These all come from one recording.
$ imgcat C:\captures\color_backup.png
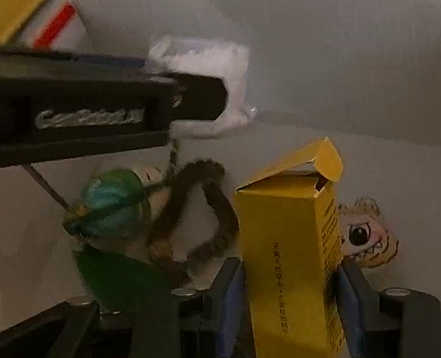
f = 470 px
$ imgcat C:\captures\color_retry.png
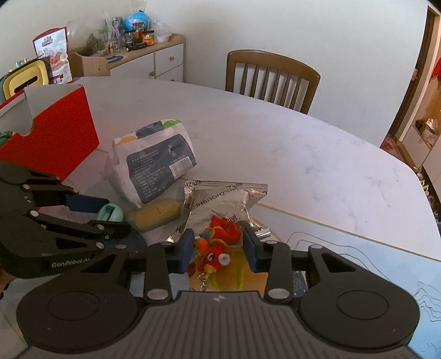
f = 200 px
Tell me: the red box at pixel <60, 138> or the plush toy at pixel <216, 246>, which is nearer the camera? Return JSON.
{"answer": "plush toy"}
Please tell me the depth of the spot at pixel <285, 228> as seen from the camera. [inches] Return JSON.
{"answer_in": 9.2}
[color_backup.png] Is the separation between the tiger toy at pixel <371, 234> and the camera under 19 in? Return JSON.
{"answer": true}
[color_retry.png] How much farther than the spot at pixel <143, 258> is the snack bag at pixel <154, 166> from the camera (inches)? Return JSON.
{"answer_in": 5.9}
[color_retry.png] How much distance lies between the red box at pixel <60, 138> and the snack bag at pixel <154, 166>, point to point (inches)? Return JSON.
{"answer_in": 6.0}
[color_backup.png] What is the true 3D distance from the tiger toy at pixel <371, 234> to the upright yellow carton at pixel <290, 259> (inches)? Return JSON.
{"answer_in": 4.6}
